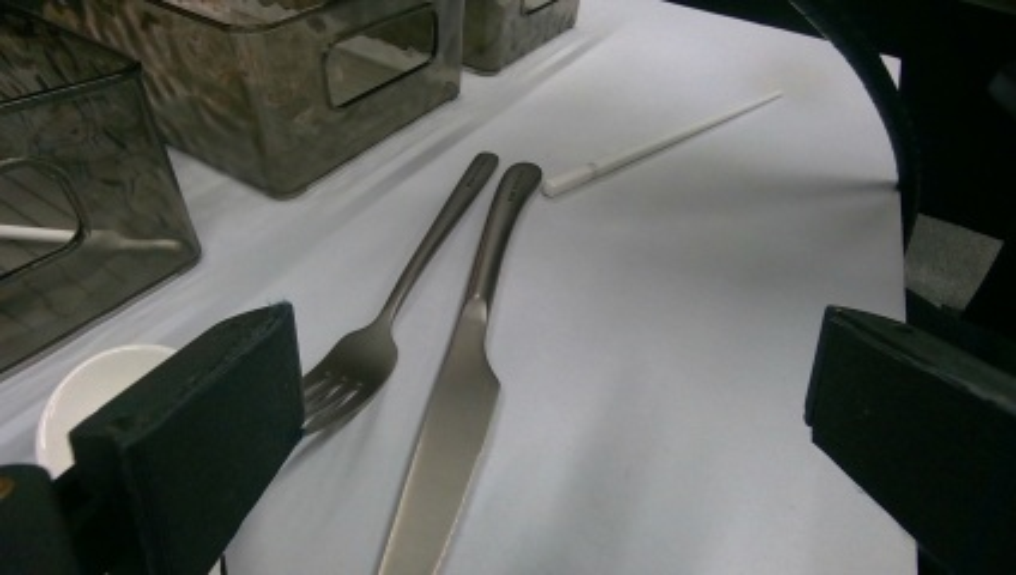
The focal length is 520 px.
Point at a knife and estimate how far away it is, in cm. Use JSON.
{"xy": [468, 389], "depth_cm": 17.7}
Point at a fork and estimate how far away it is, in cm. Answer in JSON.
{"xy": [348, 377], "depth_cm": 17.5}
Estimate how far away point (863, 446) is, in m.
0.067
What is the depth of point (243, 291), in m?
0.199
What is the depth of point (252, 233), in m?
0.222
